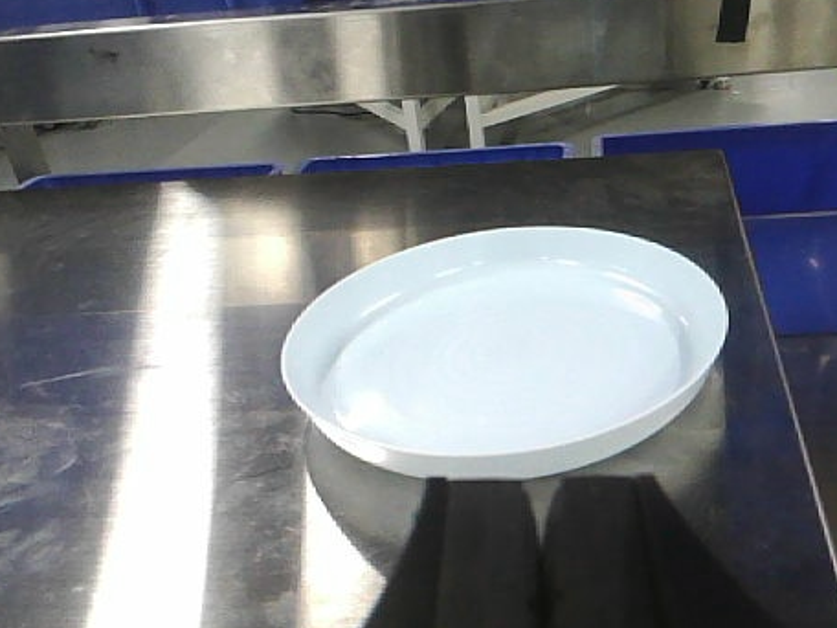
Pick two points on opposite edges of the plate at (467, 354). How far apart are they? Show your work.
True span ≈ 17.8 cm
Edges: (281, 363), (721, 343)
Span in the image = √((721 - 281)² + (363 - 343)²) = 440 px
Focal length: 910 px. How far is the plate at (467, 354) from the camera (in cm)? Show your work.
Depth = focal length × true span / span in the image = 910 × 17.8 / 440 = 36.8 cm
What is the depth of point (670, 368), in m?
0.369
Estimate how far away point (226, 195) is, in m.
0.610
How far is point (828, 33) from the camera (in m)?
0.566
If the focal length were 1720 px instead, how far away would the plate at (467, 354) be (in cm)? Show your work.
Depth = focal length × true span / span in the image = 1720 × 17.8 / 440 = 69.6 cm
